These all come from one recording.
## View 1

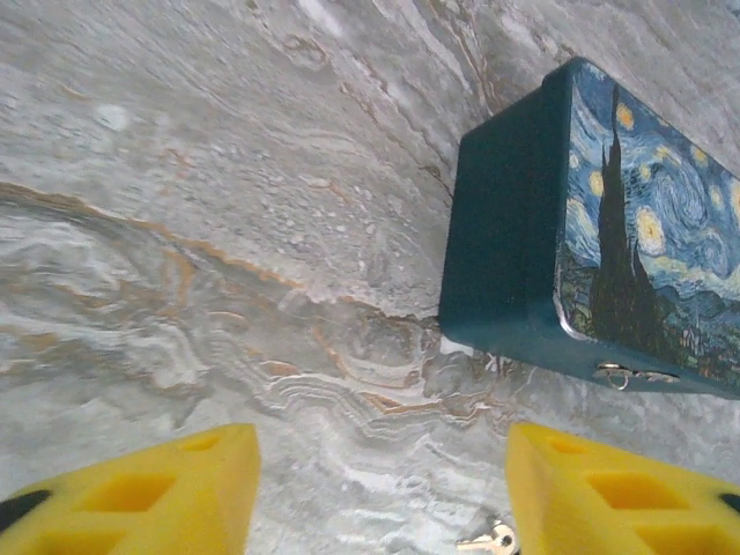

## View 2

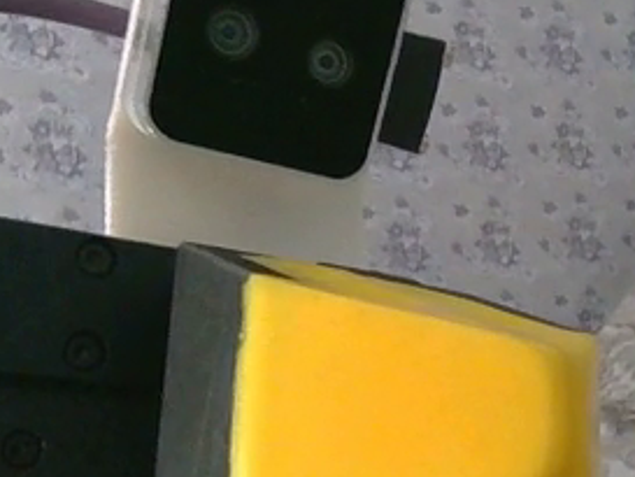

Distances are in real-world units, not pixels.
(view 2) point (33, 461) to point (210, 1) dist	7.9 cm
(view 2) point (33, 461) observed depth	14.6 cm
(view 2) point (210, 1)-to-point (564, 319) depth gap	66.4 cm
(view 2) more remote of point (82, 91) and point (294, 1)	Point (82, 91)
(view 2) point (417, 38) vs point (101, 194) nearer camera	Point (417, 38)
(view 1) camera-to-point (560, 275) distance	16.8 cm
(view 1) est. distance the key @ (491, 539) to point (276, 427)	12.8 cm
